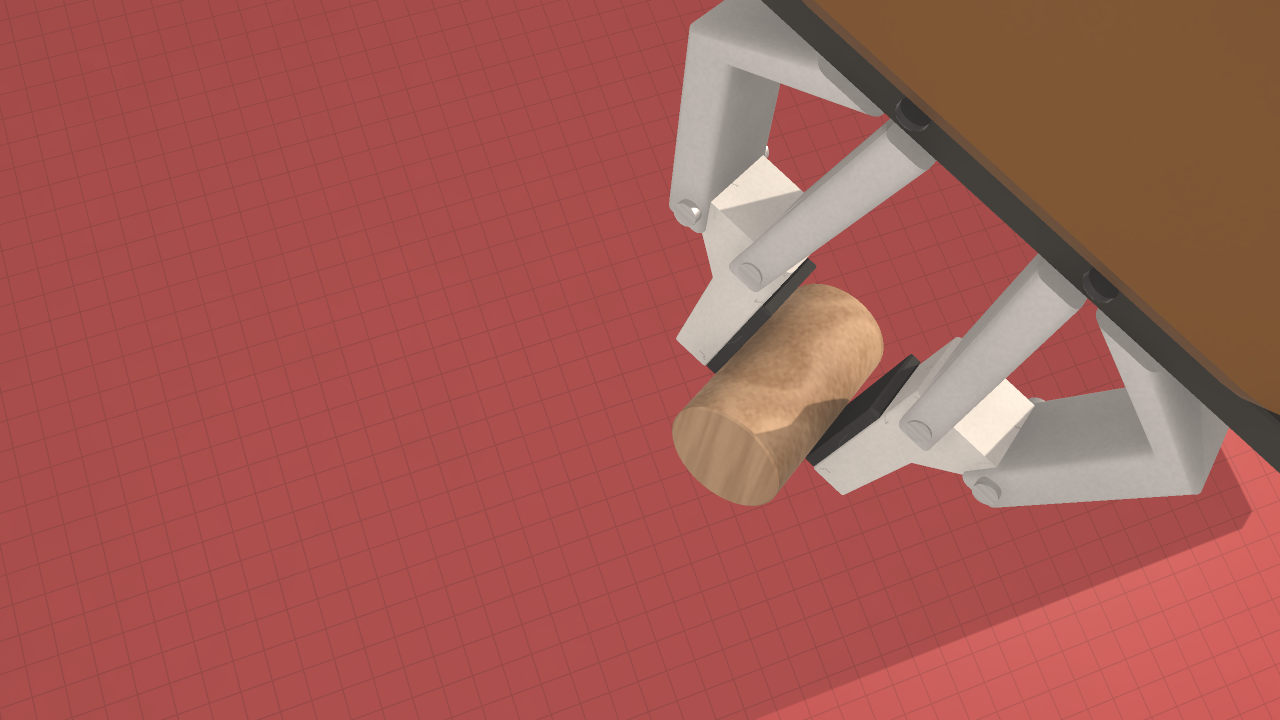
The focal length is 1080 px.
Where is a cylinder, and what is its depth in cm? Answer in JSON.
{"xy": [778, 395], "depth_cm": 19.7}
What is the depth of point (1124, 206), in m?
0.132
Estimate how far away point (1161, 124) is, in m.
0.123
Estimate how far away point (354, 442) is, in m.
1.114
